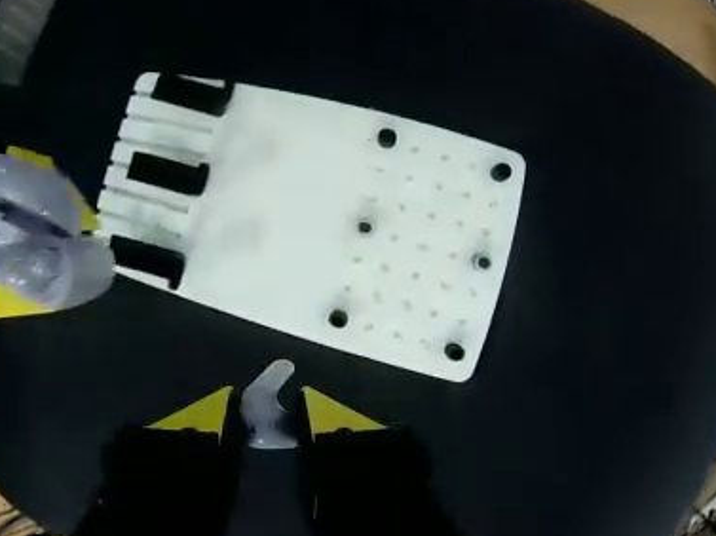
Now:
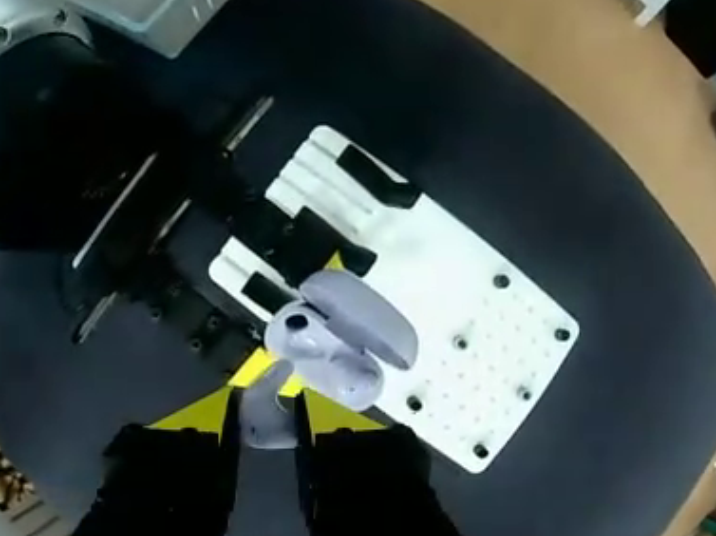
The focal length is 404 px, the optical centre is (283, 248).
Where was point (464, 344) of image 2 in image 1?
[372, 228]
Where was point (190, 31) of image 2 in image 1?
[24, 53]
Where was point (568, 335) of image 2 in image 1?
[511, 170]
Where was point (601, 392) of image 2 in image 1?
[593, 229]
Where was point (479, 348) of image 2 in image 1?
[396, 227]
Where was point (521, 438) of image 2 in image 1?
[503, 319]
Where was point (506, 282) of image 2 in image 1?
[393, 136]
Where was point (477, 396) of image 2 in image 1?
[420, 285]
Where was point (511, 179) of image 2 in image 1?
[361, 30]
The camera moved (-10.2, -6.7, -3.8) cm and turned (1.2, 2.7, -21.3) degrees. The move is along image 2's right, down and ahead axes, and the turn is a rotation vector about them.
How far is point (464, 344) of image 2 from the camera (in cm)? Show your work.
Match in image 1: (372, 228)
Lens distortion: too large to triangulate
Depth ~ 29.2 cm
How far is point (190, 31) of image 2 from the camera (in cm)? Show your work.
Match in image 1: (24, 53)
Lens distortion: too large to triangulate
Depth ~ 34.7 cm
